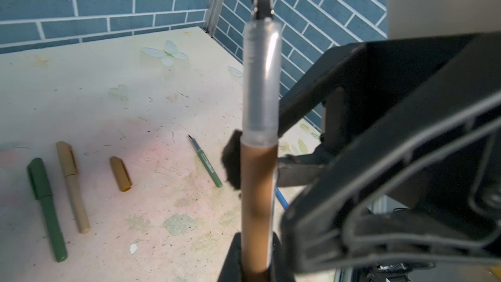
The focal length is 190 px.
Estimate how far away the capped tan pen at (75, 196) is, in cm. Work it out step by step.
Actual span ≈ 14.0 cm
Opposite edges: (62, 141), (85, 233)
Apparent span = √((85 - 62)² + (233 - 141)²) = 95 px
Depth = focal length · actual span / apparent span = 190 · 14.0 / 95 = 28.0 cm
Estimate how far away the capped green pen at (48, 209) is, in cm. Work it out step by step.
Actual span ≈ 14.1 cm
Opposite edges: (33, 159), (63, 260)
Apparent span = √((63 - 33)² + (260 - 159)²) = 105 px
Depth = focal length · actual span / apparent span = 190 · 14.1 / 105 = 25.5 cm
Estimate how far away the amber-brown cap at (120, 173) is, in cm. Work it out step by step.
Actual span ≈ 6.0 cm
Opposite edges: (114, 156), (127, 190)
Apparent span = √((127 - 114)² + (190 - 156)²) = 36 px
Depth = focal length · actual span / apparent span = 190 · 6.0 / 36 = 31.7 cm
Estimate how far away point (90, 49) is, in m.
0.43
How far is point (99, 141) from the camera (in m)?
0.33
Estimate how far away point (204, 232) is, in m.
0.32
